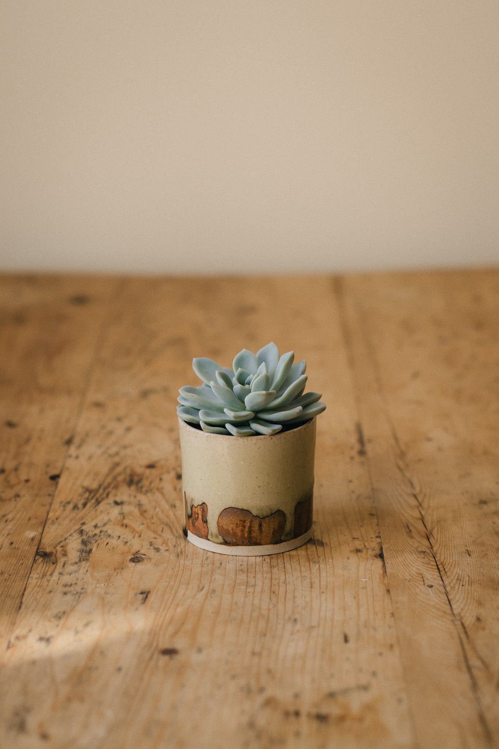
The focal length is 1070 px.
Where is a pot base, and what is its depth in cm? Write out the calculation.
Location: (250, 549)
Opposite edges: (191, 543), (311, 537)
Size in the image = sqrt((311 - 191)^2 + (543 - 537)^2) = 120 px
True size: about 7.2 cm
Distance = focal length * true size / size in the image = 1070 * 7.2 / 120 = 64.2 cm
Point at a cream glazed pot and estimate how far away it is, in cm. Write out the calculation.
Location: (248, 490)
Opposite edges: (183, 490), (312, 490)
Size in the image = 312 - 183 = 129 px
True size: about 7.6 cm
Distance = focal length * true size / size in the image = 1070 * 7.6 / 129 = 63.0 cm
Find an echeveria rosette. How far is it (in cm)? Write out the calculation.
Location: (250, 394)
Opposite edges: (178, 400), (317, 392)
Size in the image = sqrt((317 - 178)^2 + (400 - 392)^2) = 139 px
True size: about 8.2 cm
Distance = focal length * true size / size in the image = 1070 * 8.2 / 139 = 63.1 cm
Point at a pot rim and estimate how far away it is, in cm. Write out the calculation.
Location: (252, 436)
Opposite edges: (179, 421), (309, 425)
Size in the image = sqrt((309 - 179)^2 + (425 - 421)^2) = 130 px
True size: about 7.6 cm
Distance = focal length * true size / size in the image = 1070 * 7.6 / 130 = 62.6 cm
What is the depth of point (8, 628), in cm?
57.8
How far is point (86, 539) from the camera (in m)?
0.664
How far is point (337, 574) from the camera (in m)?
0.623
